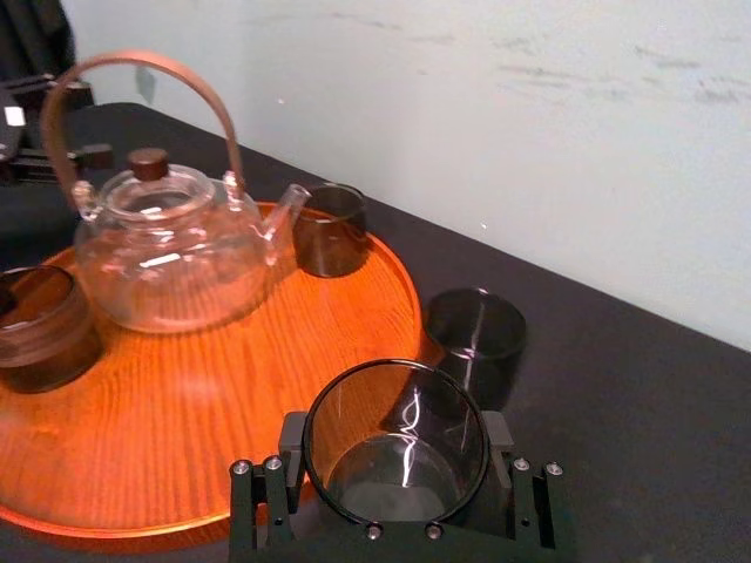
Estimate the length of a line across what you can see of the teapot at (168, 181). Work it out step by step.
Physical size ≈ 15.3 cm
Edges: (76, 267), (232, 123)
Size in the image = √((232 − 76)² + (267 − 123)²) = 212 px
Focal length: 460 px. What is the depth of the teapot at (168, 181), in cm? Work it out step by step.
Distance from the camera = focal length × physical size / size in the image = 460 × 15.3 / 212 = 33.2 cm
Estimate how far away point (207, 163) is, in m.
0.620
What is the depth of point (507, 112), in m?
0.394
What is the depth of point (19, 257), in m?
0.441
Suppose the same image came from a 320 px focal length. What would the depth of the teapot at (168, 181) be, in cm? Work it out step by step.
Distance from the camera = focal length × physical size / size in the image = 320 × 15.3 / 212 = 23.1 cm
